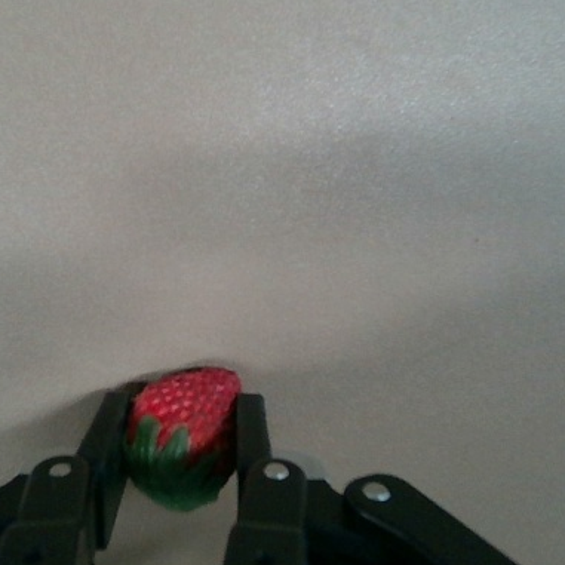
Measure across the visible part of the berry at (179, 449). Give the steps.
Real size ~ 3.4 cm
Opposite edges: (174, 508), (186, 369)
Apparent size = sqrt((186 - 174)**2 + (508 - 369)**2) = 140 px
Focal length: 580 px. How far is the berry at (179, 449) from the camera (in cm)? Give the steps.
Distance = focal length * real size / apparent size = 580 * 3.4 / 140 = 14.1 cm
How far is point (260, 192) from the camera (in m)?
0.161
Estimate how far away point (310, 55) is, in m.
0.161
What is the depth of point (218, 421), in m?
0.146
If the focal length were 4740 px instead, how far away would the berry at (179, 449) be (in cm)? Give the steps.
Distance = focal length * real size / apparent size = 4740 * 3.4 / 140 = 115.1 cm
